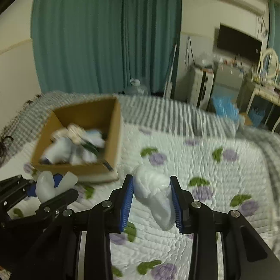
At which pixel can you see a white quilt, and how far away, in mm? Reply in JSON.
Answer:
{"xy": [205, 172], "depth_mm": 284}

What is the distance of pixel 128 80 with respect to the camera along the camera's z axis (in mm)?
2165

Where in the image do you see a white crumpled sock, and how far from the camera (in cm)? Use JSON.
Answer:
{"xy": [154, 191], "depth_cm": 9.7}

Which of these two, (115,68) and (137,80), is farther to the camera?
(115,68)

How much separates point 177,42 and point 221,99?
1119mm

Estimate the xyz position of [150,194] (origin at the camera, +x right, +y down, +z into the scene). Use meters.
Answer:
(0.007, 0.042, 0.097)

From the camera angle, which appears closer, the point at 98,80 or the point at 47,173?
the point at 47,173

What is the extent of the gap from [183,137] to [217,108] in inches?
47.16

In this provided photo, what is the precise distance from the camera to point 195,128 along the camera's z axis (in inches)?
15.95

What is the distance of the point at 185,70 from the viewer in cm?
177.0

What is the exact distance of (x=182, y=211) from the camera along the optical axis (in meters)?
0.070

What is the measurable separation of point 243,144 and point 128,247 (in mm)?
381

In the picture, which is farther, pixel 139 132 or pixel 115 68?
pixel 115 68

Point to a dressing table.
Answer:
(269, 90)

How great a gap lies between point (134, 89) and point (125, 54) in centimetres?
85.6

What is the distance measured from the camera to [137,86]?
1550 millimetres

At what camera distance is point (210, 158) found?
301 millimetres

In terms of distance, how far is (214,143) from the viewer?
32.0cm

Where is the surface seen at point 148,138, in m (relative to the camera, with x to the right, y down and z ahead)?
(0.025, -0.005, 0.385)

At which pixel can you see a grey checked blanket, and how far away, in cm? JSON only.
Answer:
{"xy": [162, 107], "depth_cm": 49.3}

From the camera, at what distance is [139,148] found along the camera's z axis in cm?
36.5
